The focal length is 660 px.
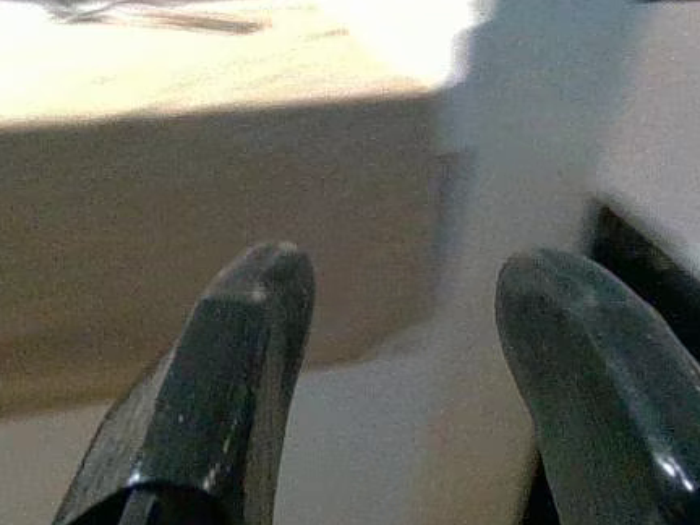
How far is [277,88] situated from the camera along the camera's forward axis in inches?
13.08

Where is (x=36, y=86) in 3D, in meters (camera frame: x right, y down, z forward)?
(-0.163, -0.092, 0.334)

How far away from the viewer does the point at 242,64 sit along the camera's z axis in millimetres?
369

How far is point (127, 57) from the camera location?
383 mm

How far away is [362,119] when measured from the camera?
0.32m

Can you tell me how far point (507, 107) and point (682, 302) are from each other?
14.3cm

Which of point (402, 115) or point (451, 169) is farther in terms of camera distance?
point (451, 169)

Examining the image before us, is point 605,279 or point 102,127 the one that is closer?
point 605,279

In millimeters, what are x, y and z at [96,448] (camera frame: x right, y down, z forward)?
(-26, 19, 68)

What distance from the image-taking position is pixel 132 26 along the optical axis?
44.1 centimetres

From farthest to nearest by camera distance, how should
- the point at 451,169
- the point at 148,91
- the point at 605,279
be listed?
the point at 451,169, the point at 148,91, the point at 605,279

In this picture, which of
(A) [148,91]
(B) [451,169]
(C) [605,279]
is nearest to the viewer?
(C) [605,279]

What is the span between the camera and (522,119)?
354 millimetres

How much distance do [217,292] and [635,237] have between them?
35.7 centimetres

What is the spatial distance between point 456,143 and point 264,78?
109 mm

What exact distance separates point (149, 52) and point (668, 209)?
0.34 meters

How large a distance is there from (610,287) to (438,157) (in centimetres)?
28.0

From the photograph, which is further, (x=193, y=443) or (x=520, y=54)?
(x=520, y=54)

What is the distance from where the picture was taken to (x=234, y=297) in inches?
3.06

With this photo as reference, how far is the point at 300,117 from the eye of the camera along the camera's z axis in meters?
0.32

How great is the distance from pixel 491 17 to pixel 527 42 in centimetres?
2.7

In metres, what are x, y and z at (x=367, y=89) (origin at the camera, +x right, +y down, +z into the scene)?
(0.009, -0.089, 0.329)

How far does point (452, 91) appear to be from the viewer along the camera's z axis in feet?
1.09
